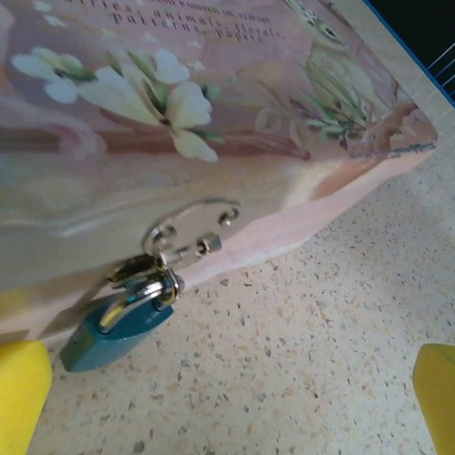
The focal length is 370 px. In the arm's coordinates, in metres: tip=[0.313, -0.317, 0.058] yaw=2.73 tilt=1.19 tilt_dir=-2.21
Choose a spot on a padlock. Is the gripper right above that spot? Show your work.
Padlock: pixel (117, 332)
Going straight down, the gripper lands at: (163, 399)
Error right in the picture ≈ -0.027 m
Error up in the picture ≈ 0.005 m
Picture right, in the arm's axes = (cos(yaw), sin(yaw)) = (cos(2.73), sin(2.73)) = (-0.916, 0.400)
Picture up, in the arm's axes = (-sin(yaw), cos(yaw)) = (-0.400, -0.916)
Move = error right · picture right + error up · picture up = -0.027 · (-0.916, 0.400) + 0.005 · (-0.400, -0.916) = (0.023, -0.015) m
Goal = tip + move = (0.313, -0.317) + (0.023, -0.015) = (0.336, -0.332) m
Distance to move = √(0.023² + (-0.015)²) = 0.027 m
Lined up (within 0.02 m)? 0.027 ≥ 0.02, so no
